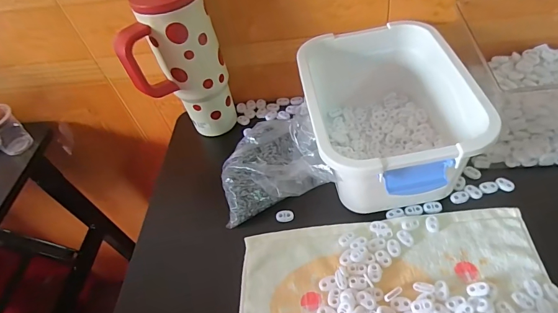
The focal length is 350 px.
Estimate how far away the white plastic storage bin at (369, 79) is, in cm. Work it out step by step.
Endpoints: (387, 23), (429, 201)
Physical span ~ 24.0 cm
Span in the image = sqrt((429 - 387)**2 + (201 - 23)**2) = 183 px
Depth = focal length * physical span / span in the image = 350 * 24.0 / 183 = 45.9 cm
